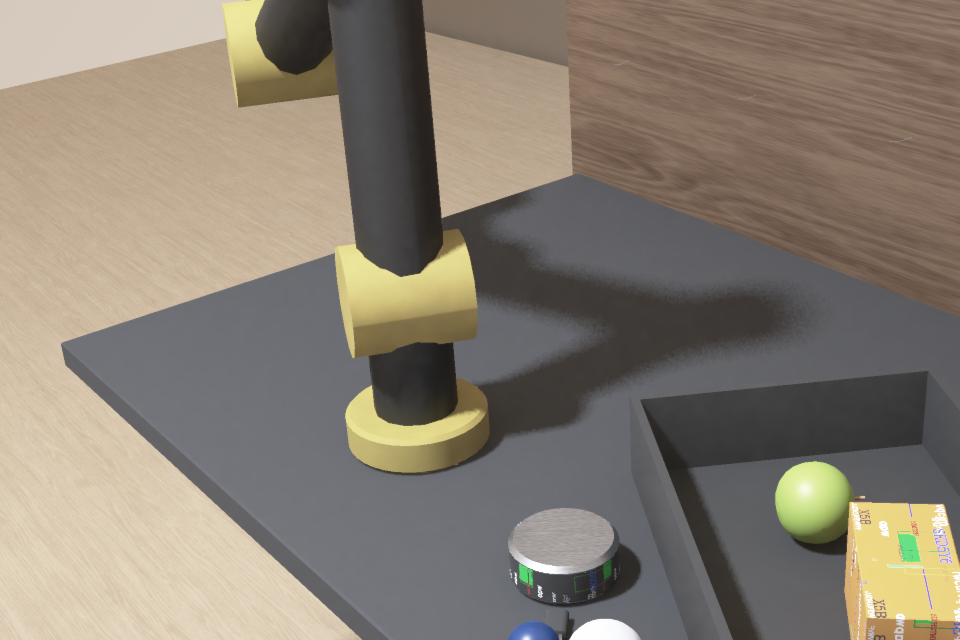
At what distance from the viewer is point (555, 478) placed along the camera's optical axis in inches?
47.80

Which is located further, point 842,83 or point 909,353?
point 842,83

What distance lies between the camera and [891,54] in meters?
1.405

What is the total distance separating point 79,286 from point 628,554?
2.542 metres

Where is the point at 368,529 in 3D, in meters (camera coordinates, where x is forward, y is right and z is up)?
(1.163, -0.092, -0.173)

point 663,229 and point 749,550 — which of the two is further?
point 663,229

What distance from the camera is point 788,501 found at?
1076mm

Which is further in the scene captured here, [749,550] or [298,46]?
[298,46]

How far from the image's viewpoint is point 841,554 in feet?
3.560

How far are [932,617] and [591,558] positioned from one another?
25.8 cm

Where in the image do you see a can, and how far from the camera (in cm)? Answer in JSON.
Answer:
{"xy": [564, 556], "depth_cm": 105.2}

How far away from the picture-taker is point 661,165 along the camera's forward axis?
1.743 meters

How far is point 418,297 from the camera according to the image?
118.0cm

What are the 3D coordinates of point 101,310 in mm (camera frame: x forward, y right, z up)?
(3261, -874, 22)

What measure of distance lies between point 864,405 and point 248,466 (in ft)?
1.775

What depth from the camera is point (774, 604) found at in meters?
1.036

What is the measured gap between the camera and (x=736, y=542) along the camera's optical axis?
3.635ft

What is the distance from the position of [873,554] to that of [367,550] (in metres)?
0.402
